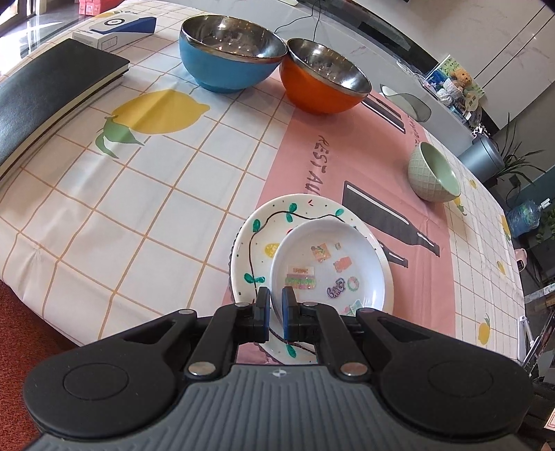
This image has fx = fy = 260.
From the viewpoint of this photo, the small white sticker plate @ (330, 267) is 0.186m away.
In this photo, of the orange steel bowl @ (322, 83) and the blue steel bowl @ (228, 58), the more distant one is the orange steel bowl.
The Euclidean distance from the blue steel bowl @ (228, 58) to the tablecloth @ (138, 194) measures 0.147m.
